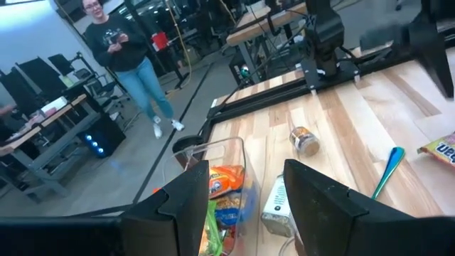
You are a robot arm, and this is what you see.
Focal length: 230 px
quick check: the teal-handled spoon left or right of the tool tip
right
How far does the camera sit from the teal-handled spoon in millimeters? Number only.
361
